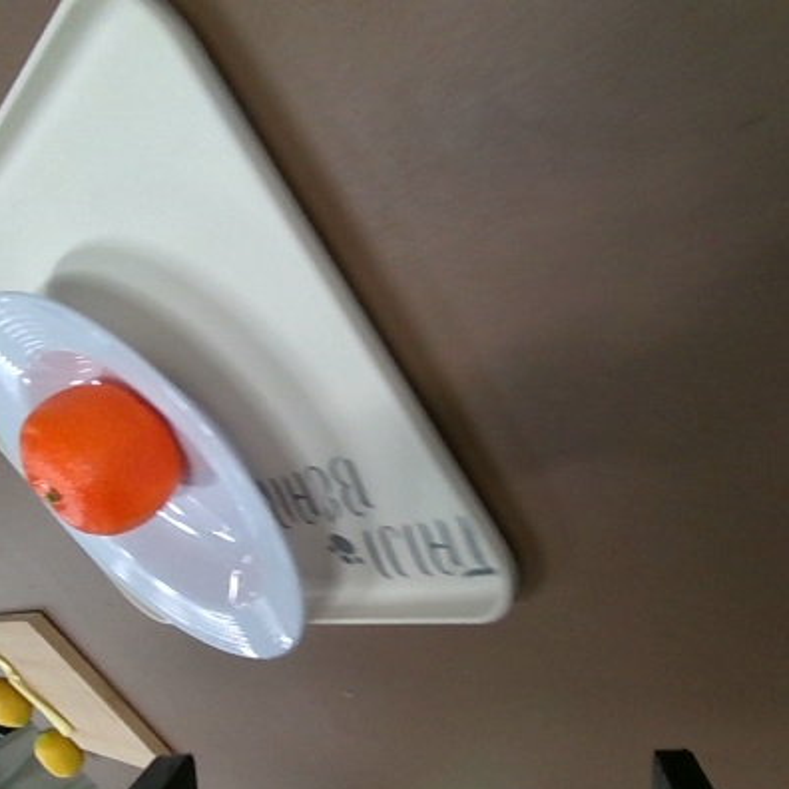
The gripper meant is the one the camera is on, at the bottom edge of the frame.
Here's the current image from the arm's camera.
Getting the TCP in line with the orange seen at (104,463) takes 15.9 cm left and 4.6 cm up.
Centering the tool tip on the plate seen at (206,566) calls for a sideways translation of 14.3 cm left.
The orange seen at (104,463) lies ahead of the gripper tips, along the gripper axis, by 19.7 cm.
In the gripper's forward direction, the gap from the tips to the plate seen at (206,566) measures 27.8 cm.
